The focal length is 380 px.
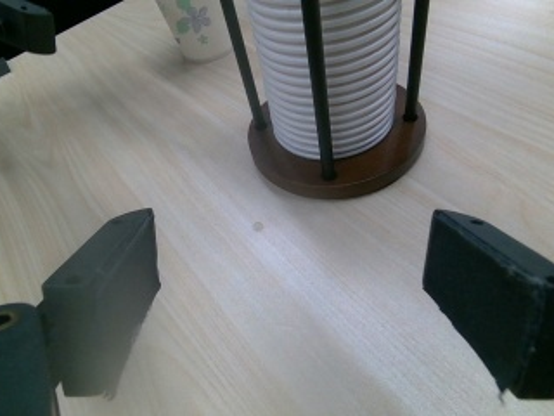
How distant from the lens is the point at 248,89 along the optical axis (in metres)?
0.222

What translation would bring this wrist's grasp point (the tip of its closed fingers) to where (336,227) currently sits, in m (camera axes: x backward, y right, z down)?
(-0.088, 0.028, 0.004)

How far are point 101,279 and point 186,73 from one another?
0.294 metres

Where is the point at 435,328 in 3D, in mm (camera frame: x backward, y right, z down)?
(-162, 67, 51)

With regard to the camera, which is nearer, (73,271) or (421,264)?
(73,271)

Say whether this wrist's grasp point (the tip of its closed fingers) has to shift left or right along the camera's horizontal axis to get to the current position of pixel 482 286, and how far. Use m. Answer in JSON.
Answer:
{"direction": "right", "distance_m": 0.037}

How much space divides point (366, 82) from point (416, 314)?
10.9cm

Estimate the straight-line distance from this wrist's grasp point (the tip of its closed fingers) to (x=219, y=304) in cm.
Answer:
8.9

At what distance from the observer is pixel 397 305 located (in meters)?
0.170

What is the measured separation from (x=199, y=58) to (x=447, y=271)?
1.001 feet

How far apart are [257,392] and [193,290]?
0.199 feet

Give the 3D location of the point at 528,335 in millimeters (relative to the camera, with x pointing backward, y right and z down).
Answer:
(-65, 42, 21)

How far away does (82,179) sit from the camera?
0.862 feet

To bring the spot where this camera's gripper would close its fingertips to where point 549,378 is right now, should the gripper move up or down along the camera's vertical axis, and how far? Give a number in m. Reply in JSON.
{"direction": "down", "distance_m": 0.023}

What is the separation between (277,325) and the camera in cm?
17.4

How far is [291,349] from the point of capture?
166 mm

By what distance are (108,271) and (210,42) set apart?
0.296 metres

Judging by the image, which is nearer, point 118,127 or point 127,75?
point 118,127

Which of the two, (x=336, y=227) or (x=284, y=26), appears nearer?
(x=284, y=26)

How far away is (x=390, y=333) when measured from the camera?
16.4cm

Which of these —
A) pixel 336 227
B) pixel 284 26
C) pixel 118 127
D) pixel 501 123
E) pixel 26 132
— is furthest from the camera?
pixel 26 132

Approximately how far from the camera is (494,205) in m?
0.193

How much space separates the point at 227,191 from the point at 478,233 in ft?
0.551

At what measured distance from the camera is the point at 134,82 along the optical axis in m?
0.333

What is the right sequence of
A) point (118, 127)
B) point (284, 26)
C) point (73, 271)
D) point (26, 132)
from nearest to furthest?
point (73, 271)
point (284, 26)
point (118, 127)
point (26, 132)

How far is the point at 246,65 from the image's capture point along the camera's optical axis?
0.688 feet

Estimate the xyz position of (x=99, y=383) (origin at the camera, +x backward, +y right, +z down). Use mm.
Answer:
(-68, -33, 33)
